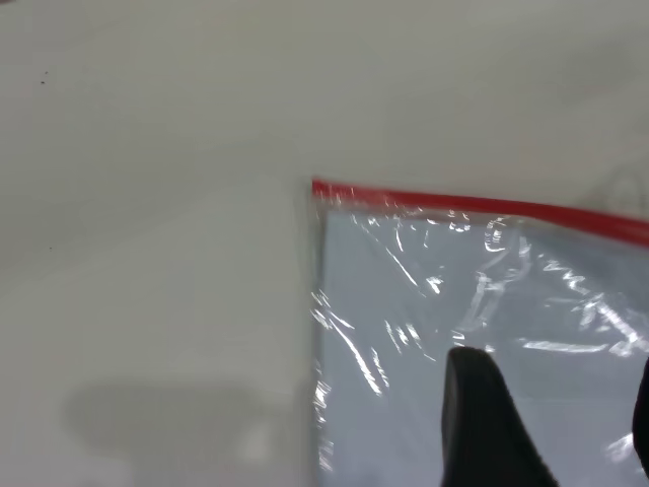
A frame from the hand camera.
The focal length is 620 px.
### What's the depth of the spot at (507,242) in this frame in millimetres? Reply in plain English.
The camera depth at the spot at (507,242) is 391 mm.

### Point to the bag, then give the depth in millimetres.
(426,406), 363 mm

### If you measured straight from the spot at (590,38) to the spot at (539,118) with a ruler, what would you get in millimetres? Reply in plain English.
The distance from the spot at (590,38) to the spot at (539,118) is 77 mm.

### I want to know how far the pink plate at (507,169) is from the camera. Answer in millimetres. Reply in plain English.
I don't see a pink plate.

